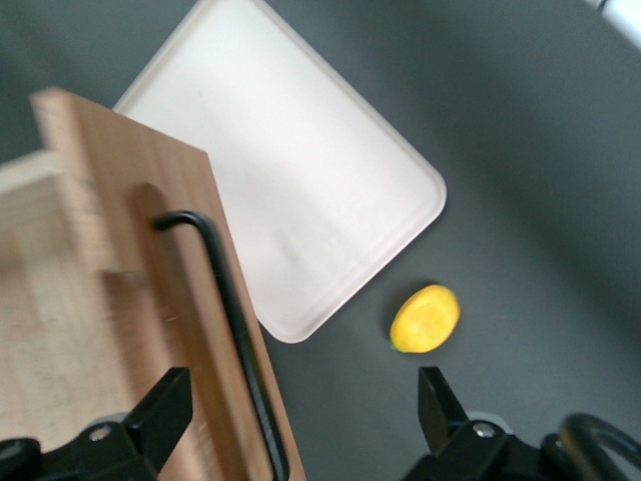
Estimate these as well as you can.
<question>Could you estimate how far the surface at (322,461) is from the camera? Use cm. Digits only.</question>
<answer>47.7</answer>
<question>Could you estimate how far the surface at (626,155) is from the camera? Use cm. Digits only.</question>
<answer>39.3</answer>
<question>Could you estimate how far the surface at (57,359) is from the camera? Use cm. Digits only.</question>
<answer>26.6</answer>
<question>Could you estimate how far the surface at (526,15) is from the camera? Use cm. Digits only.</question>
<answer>40.3</answer>
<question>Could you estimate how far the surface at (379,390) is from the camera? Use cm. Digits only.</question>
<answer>45.7</answer>
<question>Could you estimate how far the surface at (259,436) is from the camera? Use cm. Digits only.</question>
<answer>21.7</answer>
